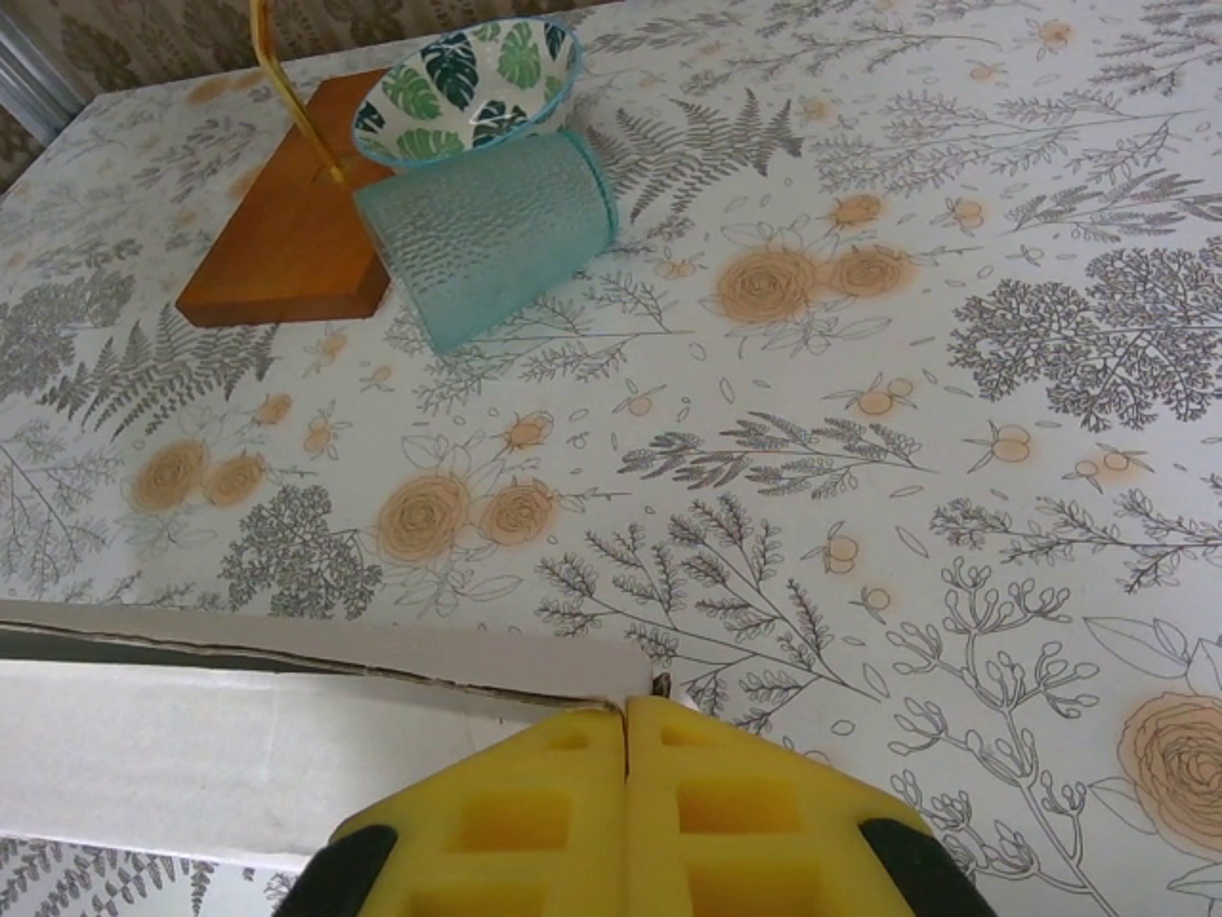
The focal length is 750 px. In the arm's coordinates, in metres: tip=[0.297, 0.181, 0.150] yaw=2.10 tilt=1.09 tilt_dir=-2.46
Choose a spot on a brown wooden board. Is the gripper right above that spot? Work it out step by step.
Brown wooden board: pixel (294, 258)
Going straight down, the gripper lands at: (763, 877)
Offset right in the picture: about -0.207 m
Offset up in the picture: about 0.295 m
Picture right, in the arm's axes = (cos(yaw), sin(yaw)) = (cos(2.10), sin(2.10)) = (-0.505, 0.863)
Picture up, in the arm's axes = (-sin(yaw), cos(yaw)) = (-0.863, -0.505)
Move = offset right * picture right + offset up * picture up = -0.207 * (-0.505, 0.863) + 0.295 * (-0.863, -0.505) = (-0.150, -0.328) m
New position = tip + move = (0.297, 0.181) + (-0.150, -0.328) = (0.147, -0.147) m
Length of the move = sqrt((-0.150)^2 + (-0.328)^2) = 0.361 m
Lined up (within 0.02 m)? 0.361 >= 0.02, so no
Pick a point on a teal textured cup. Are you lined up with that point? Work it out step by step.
Teal textured cup: pixel (482, 230)
Going straight down, the gripper lands at: (763, 877)
Offset right in the picture: about -0.076 m
Offset up in the picture: about 0.224 m
Picture right, in the arm's axes = (cos(yaw), sin(yaw)) = (cos(2.10), sin(2.10)) = (-0.505, 0.863)
Picture up, in the arm's axes = (-sin(yaw), cos(yaw)) = (-0.863, -0.505)
Move = offset right * picture right + offset up * picture up = -0.076 * (-0.505, 0.863) + 0.224 * (-0.863, -0.505) = (-0.155, -0.179) m
New position = tip + move = (0.297, 0.181) + (-0.155, -0.179) = (0.142, 0.002) m
Length of the move = sqrt((-0.155)^2 + (-0.179)^2) = 0.237 m
Lined up (within 0.02 m)? 0.237 >= 0.02, so no
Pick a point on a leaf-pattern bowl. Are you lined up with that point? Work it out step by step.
Leaf-pattern bowl: pixel (489, 85)
Going straight down, the gripper lands at: (763, 877)
Offset right in the picture: about -0.099 m
Offset up in the picture: about 0.391 m
Picture right, in the arm's axes = (cos(yaw), sin(yaw)) = (cos(2.10), sin(2.10)) = (-0.505, 0.863)
Picture up, in the arm's axes = (-sin(yaw), cos(yaw)) = (-0.863, -0.505)
Move = offset right * picture right + offset up * picture up = -0.099 * (-0.505, 0.863) + 0.391 * (-0.863, -0.505) = (-0.287, -0.283) m
New position = tip + move = (0.297, 0.181) + (-0.287, -0.283) = (0.010, -0.102) m
Length of the move = sqrt((-0.287)^2 + (-0.283)^2) = 0.403 m
Lined up (within 0.02 m)? 0.403 >= 0.02, so no
